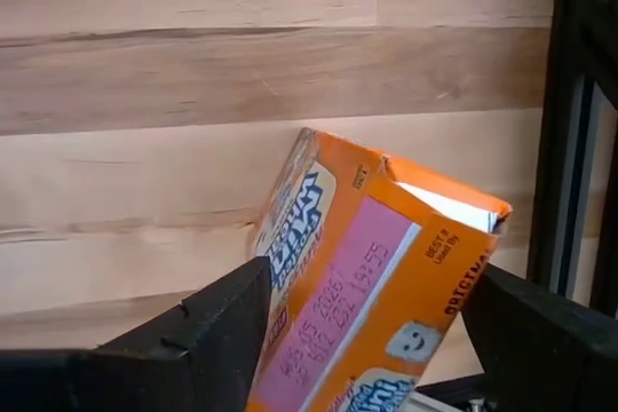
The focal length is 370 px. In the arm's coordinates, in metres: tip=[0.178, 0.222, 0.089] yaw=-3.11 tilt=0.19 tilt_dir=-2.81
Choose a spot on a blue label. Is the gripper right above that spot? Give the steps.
Blue label: pixel (379, 396)
Spot straight below the gripper: (367, 269)
Gap right in the image ≈ -0.004 m
Gap up in the image ≈ -0.021 m
Image right, in the arm's axes = (cos(yaw), sin(yaw)) = (cos(-3.11), sin(-3.11)) = (-1.000, -0.032)
Image up, in the arm's axes = (-sin(yaw), cos(yaw)) = (0.032, -1.000)
Move = gap right × image right + gap up × image up = -0.004 × (-1.000, -0.032) + (-0.021) × (0.032, -1.000) = (0.003, 0.021) m
Goal = tip + move = (0.178, 0.222) + (0.003, 0.021) = (0.181, 0.243) m
Length of the move = √(0.003² + 0.021²) = 0.021 m
Lined up (within 0.02 m)? 0.021 ≥ 0.02, so no
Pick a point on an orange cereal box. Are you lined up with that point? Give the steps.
Orange cereal box: pixel (377, 232)
Spot straight below the gripper: (367, 269)
Gap right in the image ≈ -0.003 m
Gap up in the image ≈ 0.018 m
Image right, in the arm's axes = (cos(yaw), sin(yaw)) = (cos(-3.11), sin(-3.11)) = (-1.000, -0.032)
Image up, in the arm's axes = (-sin(yaw), cos(yaw)) = (0.032, -1.000)
Move = gap right × image right + gap up × image up = -0.003 × (-1.000, -0.032) + 0.018 × (0.032, -1.000) = (0.004, -0.018) m
Goal = tip + move = (0.178, 0.222) + (0.004, -0.018) = (0.182, 0.204) m
Length of the move = √(0.004² + (-0.018)²) = 0.018 m
Lined up (within 0.02 m)? 0.018 < 0.02, so yes
